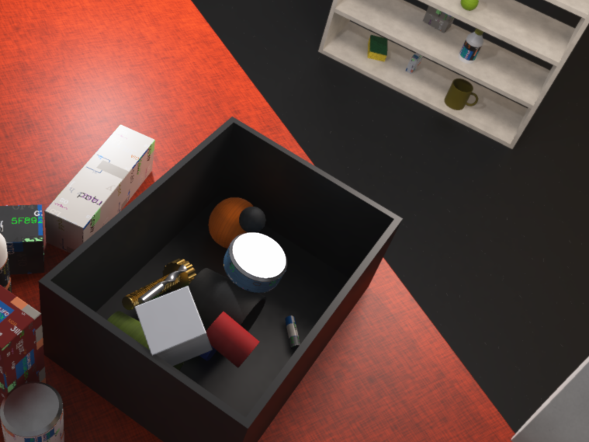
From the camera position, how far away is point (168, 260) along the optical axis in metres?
1.14

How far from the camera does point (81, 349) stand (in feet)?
3.03

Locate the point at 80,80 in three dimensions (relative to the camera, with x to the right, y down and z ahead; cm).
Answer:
(-39.0, -25.6, 135.6)

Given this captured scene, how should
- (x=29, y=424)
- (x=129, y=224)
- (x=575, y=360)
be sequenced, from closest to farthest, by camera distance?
(x=29, y=424), (x=129, y=224), (x=575, y=360)

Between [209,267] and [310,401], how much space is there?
0.26 m

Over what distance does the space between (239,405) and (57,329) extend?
0.26 meters

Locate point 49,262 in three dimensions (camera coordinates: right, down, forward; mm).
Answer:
(-360, 60, 1093)

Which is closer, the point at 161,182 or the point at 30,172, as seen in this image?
the point at 161,182

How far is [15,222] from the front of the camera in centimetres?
103.4

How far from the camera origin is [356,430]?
3.367 ft

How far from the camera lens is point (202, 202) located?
1192 millimetres

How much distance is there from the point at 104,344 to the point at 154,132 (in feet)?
1.73

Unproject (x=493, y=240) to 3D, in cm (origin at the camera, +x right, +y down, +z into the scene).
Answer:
(67.9, 6.6, 255.1)

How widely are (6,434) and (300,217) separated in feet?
1.75

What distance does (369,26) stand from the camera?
285.0 cm

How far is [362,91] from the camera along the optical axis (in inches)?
115.18

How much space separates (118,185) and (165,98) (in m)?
0.31

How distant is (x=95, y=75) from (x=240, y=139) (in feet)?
1.31

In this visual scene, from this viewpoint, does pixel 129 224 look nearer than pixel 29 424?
No

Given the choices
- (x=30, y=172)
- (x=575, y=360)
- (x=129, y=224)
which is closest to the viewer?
(x=129, y=224)

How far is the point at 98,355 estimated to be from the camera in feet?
2.97

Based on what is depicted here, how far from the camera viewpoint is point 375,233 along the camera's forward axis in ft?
3.61
